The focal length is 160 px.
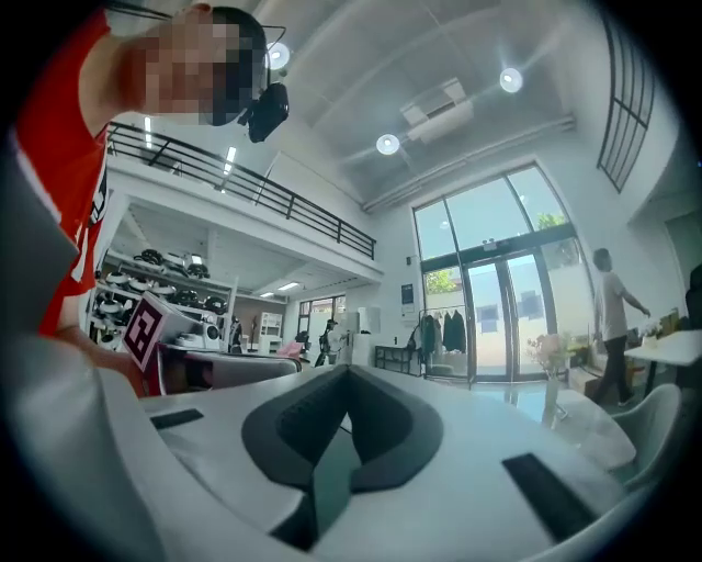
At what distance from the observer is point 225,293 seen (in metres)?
2.150

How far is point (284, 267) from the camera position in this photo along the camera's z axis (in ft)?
12.396

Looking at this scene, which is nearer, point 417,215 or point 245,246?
point 245,246

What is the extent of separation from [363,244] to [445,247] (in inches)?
77.95

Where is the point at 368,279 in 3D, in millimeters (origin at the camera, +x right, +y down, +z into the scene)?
(399, -7, 3951)

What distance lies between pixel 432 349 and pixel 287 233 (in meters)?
3.506

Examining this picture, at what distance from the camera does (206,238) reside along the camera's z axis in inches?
102.00

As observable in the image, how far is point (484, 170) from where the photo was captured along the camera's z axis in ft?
8.542

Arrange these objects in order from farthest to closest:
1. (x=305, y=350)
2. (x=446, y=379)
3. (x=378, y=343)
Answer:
(x=305, y=350) > (x=378, y=343) > (x=446, y=379)

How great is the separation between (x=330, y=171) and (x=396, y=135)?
187.8 cm

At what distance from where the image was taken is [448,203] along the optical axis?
3.370m

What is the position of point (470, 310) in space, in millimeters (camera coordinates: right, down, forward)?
(2225, 571, 2697)

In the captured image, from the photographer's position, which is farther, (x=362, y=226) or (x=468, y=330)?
(x=362, y=226)

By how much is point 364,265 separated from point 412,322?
65.36 inches

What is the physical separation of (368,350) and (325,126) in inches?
205.33

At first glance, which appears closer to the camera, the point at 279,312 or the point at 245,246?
the point at 245,246

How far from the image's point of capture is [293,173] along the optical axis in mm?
3295

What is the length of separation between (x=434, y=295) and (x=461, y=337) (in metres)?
0.985

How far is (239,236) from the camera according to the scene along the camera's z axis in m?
2.351

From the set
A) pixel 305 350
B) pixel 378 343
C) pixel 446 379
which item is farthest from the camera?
pixel 305 350

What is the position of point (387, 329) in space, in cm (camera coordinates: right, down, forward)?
(83.4, 115.1, 366.1)

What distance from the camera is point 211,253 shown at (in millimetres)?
2884

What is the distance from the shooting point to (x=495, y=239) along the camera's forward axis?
99.63 inches
